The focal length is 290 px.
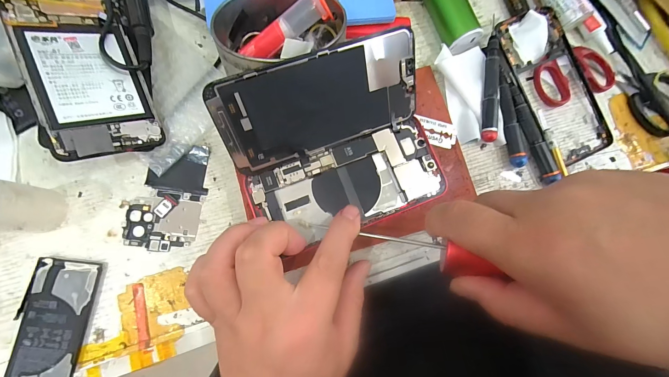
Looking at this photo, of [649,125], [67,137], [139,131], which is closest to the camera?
[67,137]

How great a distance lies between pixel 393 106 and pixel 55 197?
0.885ft

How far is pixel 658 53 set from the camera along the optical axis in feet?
1.087

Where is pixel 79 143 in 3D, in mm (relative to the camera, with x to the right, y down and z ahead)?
(-180, -32, 204)

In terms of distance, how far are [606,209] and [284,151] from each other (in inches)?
7.03

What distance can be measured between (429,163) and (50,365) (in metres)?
0.316

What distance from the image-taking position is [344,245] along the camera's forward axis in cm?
19.0

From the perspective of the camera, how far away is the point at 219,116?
7.21 inches

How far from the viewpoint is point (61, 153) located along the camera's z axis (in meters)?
0.201

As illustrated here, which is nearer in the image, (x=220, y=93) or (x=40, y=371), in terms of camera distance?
(x=220, y=93)

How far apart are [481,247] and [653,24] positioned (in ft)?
1.305

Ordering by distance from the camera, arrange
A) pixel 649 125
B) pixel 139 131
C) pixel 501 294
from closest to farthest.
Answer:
pixel 501 294 → pixel 139 131 → pixel 649 125

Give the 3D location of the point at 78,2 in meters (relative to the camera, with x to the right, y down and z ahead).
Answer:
(-0.203, -0.147, 0.230)

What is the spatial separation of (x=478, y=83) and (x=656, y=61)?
235mm

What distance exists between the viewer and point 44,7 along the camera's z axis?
21.6 cm

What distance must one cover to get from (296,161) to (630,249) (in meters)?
0.185

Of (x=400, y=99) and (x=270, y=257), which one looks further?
(x=400, y=99)

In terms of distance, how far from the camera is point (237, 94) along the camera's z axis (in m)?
0.178

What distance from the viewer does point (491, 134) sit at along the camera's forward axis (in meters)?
0.272

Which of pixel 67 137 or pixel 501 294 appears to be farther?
pixel 67 137

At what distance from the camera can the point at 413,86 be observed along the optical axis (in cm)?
21.6

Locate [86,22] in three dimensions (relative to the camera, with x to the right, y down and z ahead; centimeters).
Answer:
(-19.7, -13.1, 23.0)

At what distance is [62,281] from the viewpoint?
21.5cm
